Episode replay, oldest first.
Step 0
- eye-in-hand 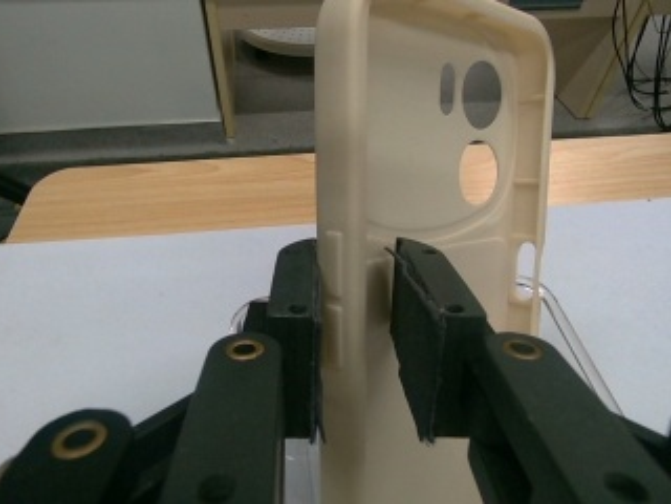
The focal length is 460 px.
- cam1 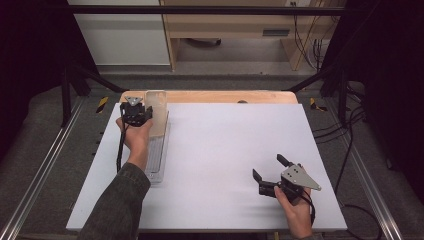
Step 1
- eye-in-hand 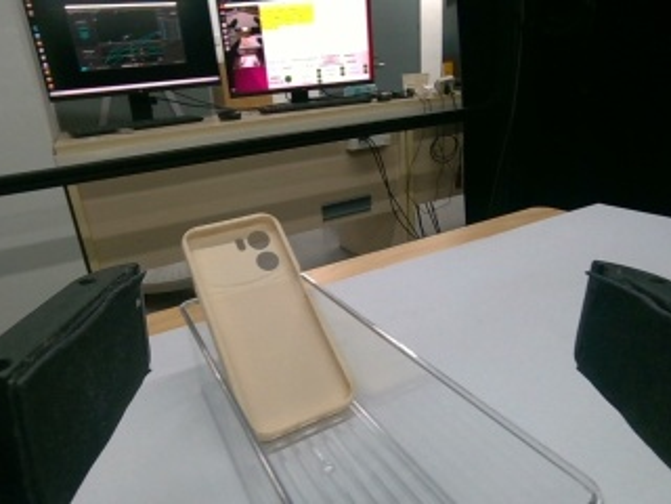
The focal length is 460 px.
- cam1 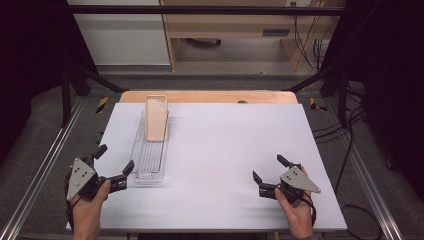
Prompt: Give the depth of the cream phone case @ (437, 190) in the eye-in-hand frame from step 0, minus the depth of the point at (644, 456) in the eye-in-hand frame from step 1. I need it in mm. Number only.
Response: -102

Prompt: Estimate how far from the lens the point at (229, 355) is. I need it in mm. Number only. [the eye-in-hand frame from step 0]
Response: 71

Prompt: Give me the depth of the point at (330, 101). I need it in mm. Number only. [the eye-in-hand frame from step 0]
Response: 94

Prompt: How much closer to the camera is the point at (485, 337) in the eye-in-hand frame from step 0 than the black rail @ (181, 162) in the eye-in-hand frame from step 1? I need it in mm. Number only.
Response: 1014

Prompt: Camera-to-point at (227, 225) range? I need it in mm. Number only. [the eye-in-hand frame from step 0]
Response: 293

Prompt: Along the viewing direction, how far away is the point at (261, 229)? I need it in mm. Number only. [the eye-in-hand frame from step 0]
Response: 264

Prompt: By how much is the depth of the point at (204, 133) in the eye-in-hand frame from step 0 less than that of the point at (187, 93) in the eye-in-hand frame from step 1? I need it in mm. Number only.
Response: 620

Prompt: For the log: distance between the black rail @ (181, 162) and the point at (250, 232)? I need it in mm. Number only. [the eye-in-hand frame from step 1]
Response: 808

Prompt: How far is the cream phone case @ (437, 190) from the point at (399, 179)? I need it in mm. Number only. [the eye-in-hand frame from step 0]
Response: 23

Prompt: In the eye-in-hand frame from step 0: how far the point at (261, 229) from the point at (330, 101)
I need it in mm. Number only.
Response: 176

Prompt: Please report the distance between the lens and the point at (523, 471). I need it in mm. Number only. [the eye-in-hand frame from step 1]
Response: 196

